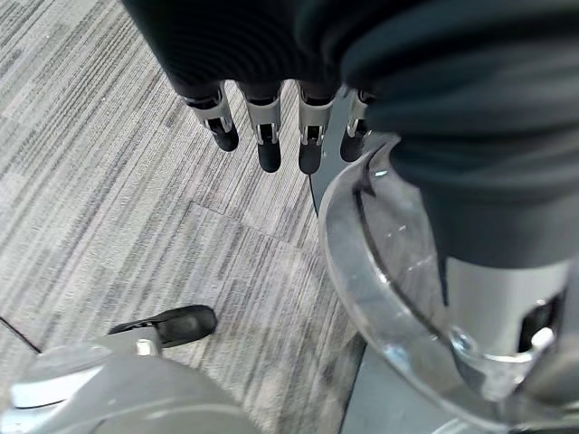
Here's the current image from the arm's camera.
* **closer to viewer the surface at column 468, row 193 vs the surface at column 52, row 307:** surface at column 468, row 193
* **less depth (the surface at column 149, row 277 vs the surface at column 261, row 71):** surface at column 261, row 71
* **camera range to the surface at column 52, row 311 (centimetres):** 50
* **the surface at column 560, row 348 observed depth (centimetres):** 20
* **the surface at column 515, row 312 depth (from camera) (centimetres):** 7
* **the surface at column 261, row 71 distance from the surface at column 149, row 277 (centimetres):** 57
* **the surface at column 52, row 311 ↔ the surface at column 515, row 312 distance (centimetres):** 66
